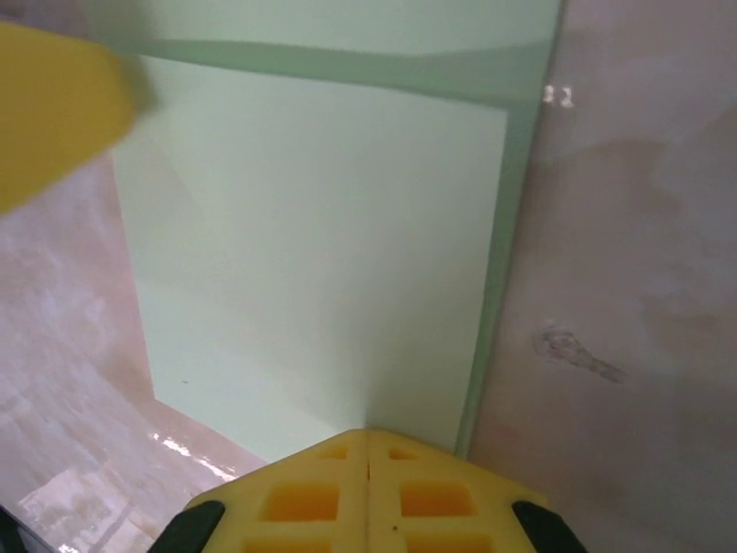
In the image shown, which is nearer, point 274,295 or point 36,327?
point 274,295

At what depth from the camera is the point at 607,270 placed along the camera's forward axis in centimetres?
6.2

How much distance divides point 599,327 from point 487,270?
18 millimetres

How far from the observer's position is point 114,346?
13.8cm

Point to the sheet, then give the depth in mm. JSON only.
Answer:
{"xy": [323, 252], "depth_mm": 86}

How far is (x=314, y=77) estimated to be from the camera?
7.4cm

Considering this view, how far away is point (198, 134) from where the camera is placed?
0.09 meters

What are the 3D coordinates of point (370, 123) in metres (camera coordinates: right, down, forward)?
(0.000, -0.025, 0.072)

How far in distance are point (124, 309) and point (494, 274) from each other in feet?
0.35

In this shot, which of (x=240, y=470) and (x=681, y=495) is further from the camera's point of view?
(x=240, y=470)

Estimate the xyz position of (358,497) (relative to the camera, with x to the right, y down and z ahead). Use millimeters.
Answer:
(-1, 31, 65)

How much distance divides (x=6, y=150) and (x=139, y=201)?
4.3cm

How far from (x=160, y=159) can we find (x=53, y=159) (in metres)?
0.03

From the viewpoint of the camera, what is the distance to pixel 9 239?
0.486ft

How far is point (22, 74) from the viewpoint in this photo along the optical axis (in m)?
0.07

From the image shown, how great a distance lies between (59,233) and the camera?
5.17 inches

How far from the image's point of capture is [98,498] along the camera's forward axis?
0.19 m

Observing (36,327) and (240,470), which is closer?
(240,470)
